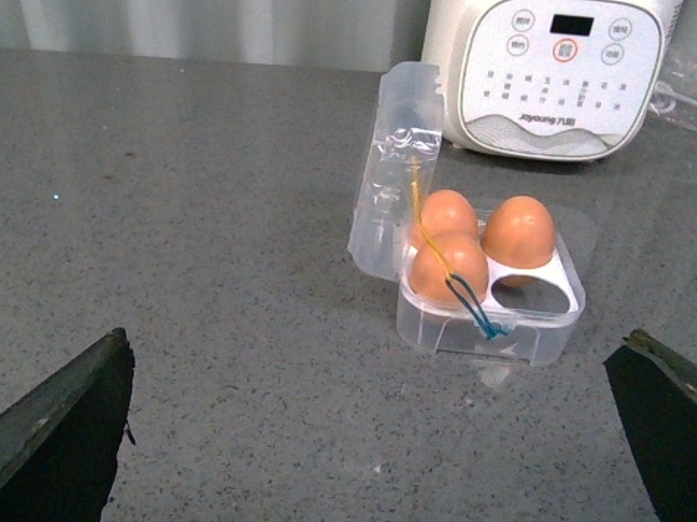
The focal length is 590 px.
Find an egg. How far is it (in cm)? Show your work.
Position in the image: (519, 234)
Endpoints: (519, 196), (519, 268)
Size in pixels = 268 - 196 = 72 px
Real size ≈ 4.5 cm
Distance from the camera = focal length × real size / size in pixels = 590 × 4.5 / 72 = 36.9 cm
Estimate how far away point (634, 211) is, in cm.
48.3
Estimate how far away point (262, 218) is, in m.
0.44
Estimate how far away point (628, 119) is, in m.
0.49
